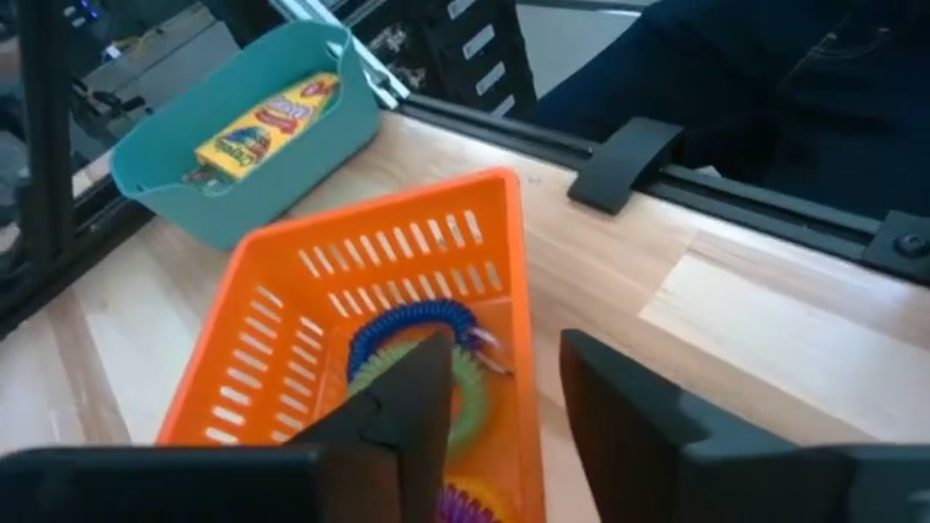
| Hand cam up/down from the gripper's centerline for the yellow crayon box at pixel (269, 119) | Up |
| the teal bin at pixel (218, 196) alignment move from the gripper's centerline | 147 mm left, 4 mm up |
| forward gap from the gripper tips along the approach axis to the teal bin | 155 mm |
| the yellow crayon box range from camera | 300 mm |
